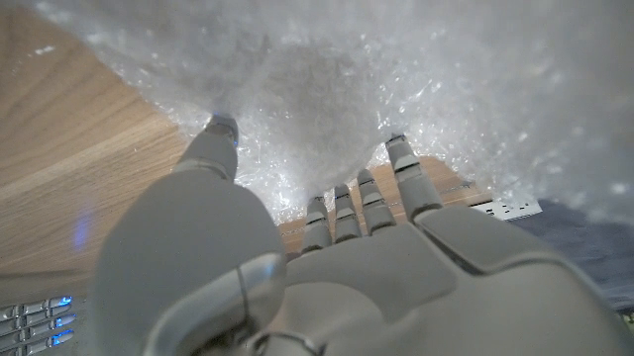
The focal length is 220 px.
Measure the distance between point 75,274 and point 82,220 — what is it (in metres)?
0.24

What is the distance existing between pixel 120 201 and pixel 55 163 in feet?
0.18

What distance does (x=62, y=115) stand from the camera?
107 mm

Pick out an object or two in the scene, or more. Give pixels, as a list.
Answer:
- bubble wrap (397, 68)

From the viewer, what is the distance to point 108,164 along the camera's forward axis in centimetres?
14.2

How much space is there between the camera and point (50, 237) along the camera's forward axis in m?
0.22

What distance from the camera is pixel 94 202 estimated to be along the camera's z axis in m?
0.18

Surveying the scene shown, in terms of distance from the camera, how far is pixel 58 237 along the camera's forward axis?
0.22 m

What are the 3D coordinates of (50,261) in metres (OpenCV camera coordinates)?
(-0.327, 0.089, 0.276)

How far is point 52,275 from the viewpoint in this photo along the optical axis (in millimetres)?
326

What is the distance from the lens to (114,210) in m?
0.19

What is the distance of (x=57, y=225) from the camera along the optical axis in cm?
20.0

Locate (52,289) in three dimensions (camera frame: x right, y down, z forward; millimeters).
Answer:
(-473, 177, 403)
